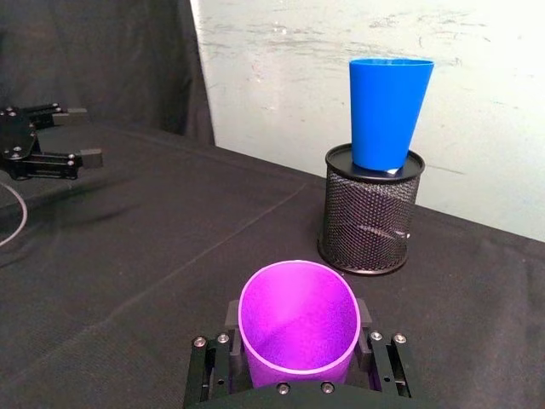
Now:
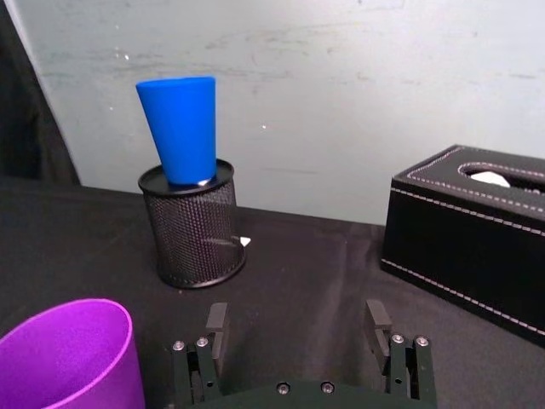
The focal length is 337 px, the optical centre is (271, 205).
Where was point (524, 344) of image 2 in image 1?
out of view
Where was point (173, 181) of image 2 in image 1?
[359, 164]
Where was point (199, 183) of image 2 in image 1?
[388, 172]
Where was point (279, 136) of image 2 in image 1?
[430, 128]
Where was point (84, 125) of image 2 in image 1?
[230, 94]
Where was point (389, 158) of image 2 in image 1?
out of view
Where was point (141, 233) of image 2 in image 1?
[295, 206]
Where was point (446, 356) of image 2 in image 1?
out of view
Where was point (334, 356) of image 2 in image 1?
[526, 388]
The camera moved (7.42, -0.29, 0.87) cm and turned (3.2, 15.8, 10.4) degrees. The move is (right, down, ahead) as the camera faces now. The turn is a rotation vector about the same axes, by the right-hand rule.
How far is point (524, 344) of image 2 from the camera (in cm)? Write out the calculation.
In image 1: out of view, so can't triangulate
Estimated depth: about 23.9 cm
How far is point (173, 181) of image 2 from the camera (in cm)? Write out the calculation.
In image 1: (359, 164)
Lens distortion: small
Corrected for the turn = (359, 164) rotated by (-3.2, -15.8, -10.4) degrees = (258, 178)
Disparity in x = 258 - 173 = 85 px
Pixels from centre = 258 - 271 = -13 px
Depth = (focal length * move right - pixels from centre * move ahead) / disparity = (337 * 7.42 - (-13) * 0.87) / 85 = (2500.54 - (-11.31)) / 85 = 2511.85 / 85 = 29.6 cm
